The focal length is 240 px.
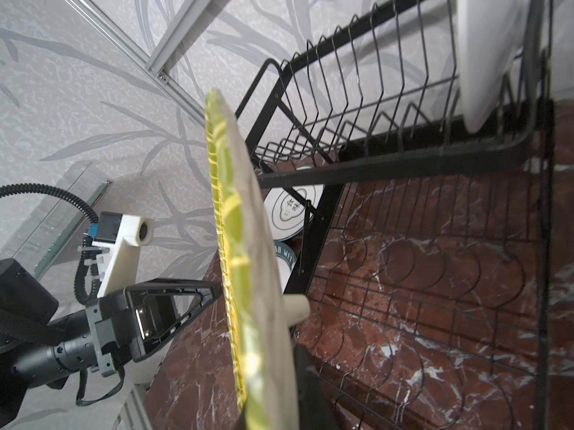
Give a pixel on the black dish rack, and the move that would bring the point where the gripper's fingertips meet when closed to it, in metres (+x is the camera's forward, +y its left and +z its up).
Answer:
[393, 163], offset (0.056, -0.067, 0.081)

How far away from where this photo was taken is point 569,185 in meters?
0.289

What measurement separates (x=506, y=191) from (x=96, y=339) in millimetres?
494

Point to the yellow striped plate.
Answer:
(245,279)

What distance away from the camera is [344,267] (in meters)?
0.425

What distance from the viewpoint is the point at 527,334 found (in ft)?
0.828

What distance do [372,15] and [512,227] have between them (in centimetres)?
28.8

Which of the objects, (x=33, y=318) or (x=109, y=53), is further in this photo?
(x=109, y=53)

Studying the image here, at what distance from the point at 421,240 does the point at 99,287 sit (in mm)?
414

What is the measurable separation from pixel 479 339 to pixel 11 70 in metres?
0.922

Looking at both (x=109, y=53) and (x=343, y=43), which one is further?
(x=109, y=53)

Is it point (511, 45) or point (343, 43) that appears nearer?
point (511, 45)

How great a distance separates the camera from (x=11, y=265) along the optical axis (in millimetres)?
211

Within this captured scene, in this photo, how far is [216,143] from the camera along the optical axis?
0.248 ft

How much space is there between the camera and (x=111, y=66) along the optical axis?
24.13 inches

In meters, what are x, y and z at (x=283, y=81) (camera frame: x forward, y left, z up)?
(0.357, 0.006, 0.183)

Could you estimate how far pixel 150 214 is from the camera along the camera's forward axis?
0.688m

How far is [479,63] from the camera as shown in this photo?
10.4 cm

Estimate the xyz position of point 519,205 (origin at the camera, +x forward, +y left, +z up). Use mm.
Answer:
(310, -292, 11)
